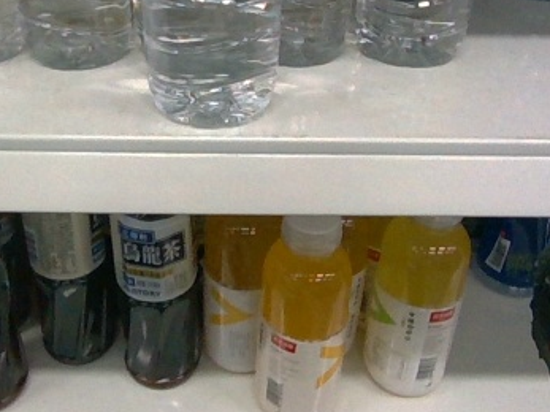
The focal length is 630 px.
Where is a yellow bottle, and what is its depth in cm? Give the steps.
Location: (420, 282)
Endpoints: (371, 293), (459, 313)
Span in pixels = √((459 − 371)² + (313 − 293)²) = 90 px
True span ≈ 6.6 cm
Depth = focal length × true span ÷ span in pixels = 630 × 6.6 ÷ 90 = 46.2 cm
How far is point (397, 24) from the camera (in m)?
0.36
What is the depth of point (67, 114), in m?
0.32
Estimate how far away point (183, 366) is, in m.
0.52
